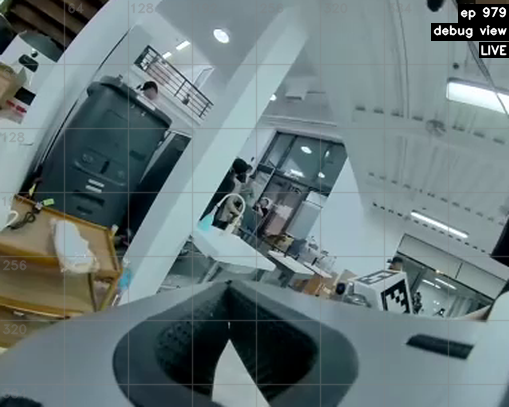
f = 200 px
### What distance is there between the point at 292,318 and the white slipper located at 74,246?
They're about 0.673 m apart.

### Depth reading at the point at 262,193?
Roughly 6.362 m from the viewpoint.

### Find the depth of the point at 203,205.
1.186 m from the camera.

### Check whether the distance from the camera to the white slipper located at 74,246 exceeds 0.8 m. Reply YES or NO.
NO

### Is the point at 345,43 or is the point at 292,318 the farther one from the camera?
The point at 345,43 lies farther out.

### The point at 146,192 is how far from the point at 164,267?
Close to 0.657 m.

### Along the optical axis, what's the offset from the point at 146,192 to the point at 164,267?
Roughly -0.309 m.

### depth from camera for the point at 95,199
Looks like 1.002 m.

